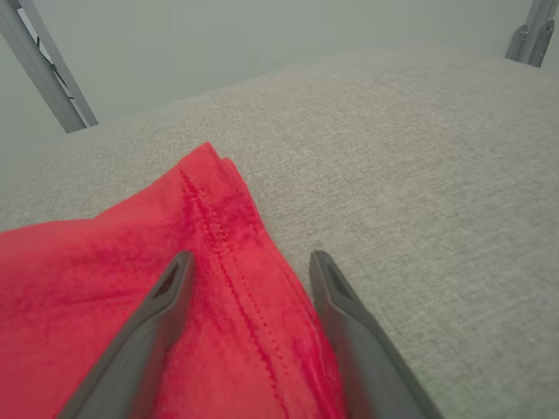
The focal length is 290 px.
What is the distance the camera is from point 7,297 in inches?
3.57

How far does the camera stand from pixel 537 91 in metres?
0.194

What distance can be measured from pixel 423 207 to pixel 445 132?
0.065 meters

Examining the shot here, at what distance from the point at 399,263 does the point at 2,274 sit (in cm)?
14.7

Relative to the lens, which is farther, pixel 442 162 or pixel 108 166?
pixel 108 166

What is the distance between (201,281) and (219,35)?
534 mm

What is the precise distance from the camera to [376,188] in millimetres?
133

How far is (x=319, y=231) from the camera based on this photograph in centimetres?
11.5

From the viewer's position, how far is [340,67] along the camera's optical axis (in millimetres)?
269

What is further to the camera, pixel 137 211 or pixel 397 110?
pixel 397 110

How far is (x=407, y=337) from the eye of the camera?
0.084 meters

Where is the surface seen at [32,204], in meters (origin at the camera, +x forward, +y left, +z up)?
(0.148, 0.141, 0.003)

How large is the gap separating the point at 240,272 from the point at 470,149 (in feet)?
0.419

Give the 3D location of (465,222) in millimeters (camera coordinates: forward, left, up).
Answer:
(115, -69, -5)

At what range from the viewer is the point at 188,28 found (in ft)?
1.606

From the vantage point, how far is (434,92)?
0.205 metres

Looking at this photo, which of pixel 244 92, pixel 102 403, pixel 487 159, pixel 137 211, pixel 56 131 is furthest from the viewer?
pixel 56 131

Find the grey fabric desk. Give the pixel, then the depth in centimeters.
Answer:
(455, 204), 12.3 centimeters
